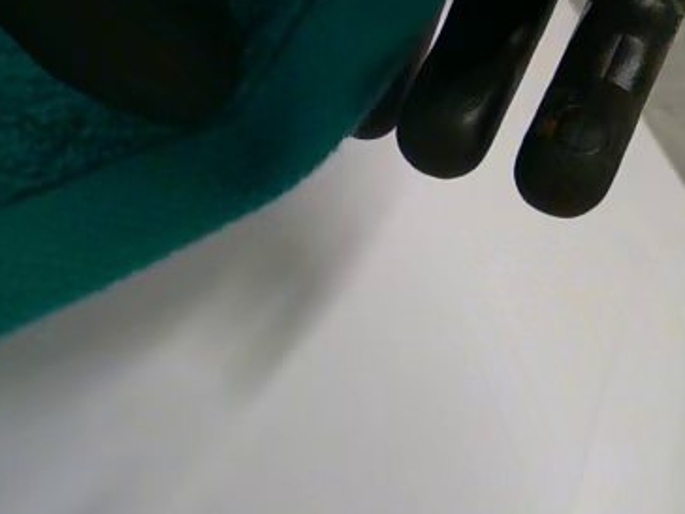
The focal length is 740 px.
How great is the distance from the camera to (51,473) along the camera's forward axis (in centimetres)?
13.8

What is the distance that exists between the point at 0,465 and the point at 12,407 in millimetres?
10

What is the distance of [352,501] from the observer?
192 millimetres

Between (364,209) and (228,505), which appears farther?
(364,209)

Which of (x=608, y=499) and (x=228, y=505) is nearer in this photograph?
(x=228, y=505)

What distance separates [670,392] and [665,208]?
164 millimetres

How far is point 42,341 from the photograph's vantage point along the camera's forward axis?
145 mm

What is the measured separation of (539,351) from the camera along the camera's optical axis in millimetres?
293

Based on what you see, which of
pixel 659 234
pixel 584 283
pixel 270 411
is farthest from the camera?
pixel 659 234

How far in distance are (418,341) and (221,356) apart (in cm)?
8.0

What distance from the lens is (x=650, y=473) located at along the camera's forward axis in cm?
33.2

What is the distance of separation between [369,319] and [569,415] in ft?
0.38

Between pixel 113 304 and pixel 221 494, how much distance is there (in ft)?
0.15

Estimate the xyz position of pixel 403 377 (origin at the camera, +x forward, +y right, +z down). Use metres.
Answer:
(0.225, 0.018, 0.036)

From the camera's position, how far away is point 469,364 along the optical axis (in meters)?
0.25

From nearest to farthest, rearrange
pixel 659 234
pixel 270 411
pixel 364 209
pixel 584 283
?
pixel 270 411 → pixel 364 209 → pixel 584 283 → pixel 659 234

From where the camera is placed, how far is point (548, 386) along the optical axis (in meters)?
0.29

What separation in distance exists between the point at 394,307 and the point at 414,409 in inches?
1.23

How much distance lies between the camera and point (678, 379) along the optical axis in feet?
1.31

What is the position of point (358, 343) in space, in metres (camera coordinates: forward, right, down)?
(0.215, 0.005, 0.024)

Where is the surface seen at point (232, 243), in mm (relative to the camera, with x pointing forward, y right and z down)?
(192, -28, -4)

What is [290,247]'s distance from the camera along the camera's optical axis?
0.21 metres

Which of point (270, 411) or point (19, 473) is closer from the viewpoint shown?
point (19, 473)
